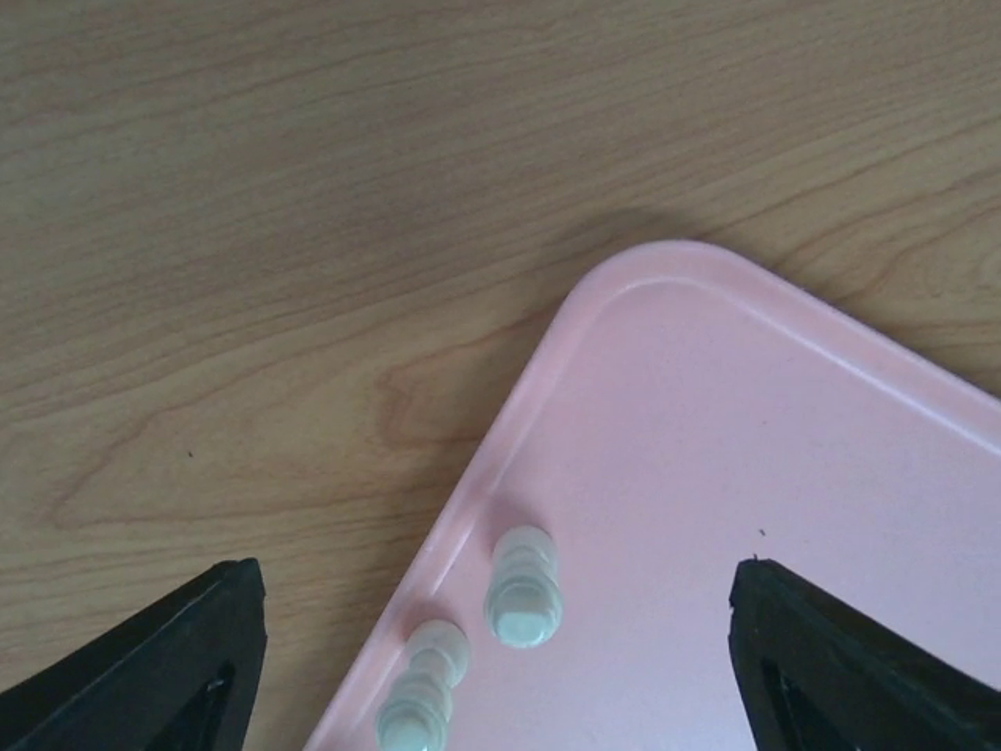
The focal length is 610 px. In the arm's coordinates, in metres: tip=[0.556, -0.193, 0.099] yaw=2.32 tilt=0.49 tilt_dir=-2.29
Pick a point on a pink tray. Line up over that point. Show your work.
Pink tray: at (699, 421)
Spot straight below the gripper: (513, 516)
Error right in the image ~ 0.052 m
Error up in the image ~ 0.027 m
Image right, in the arm's axes = (cos(yaw), sin(yaw)) = (cos(2.32), sin(2.32)) = (-0.681, 0.732)
Image up, in the arm's axes = (-sin(yaw), cos(yaw)) = (-0.732, -0.681)
Move = error right * image right + error up * image up = 0.052 * (-0.681, 0.732) + 0.027 * (-0.732, -0.681) = (-0.055, 0.020) m
Target = tip + move = (0.556, -0.193) + (-0.055, 0.020) = (0.501, -0.173) m
Distance to move = sqrt((-0.055)**2 + 0.020**2) = 0.059 m
Lined up before moving (within 0.02 m)? 0.059 >= 0.02, so no
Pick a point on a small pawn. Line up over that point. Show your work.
Small pawn: at (415, 712)
Spot straight below the gripper: (513, 516)
Error right in the image ~ -0.019 m
Error up in the image ~ -0.034 m
Image right, in the arm's axes = (cos(yaw), sin(yaw)) = (cos(2.32), sin(2.32)) = (-0.681, 0.732)
Image up, in the arm's axes = (-sin(yaw), cos(yaw)) = (-0.732, -0.681)
Move = error right * image right + error up * image up = -0.019 * (-0.681, 0.732) + (-0.034) * (-0.732, -0.681) = (0.038, 0.009) m
Target = tip + move = (0.556, -0.193) + (0.038, 0.009) = (0.594, -0.184) m
Distance to move = sqrt(0.038**2 + 0.009**2) = 0.039 m
Lined up before moving (within 0.02 m)? 0.039 >= 0.02, so no
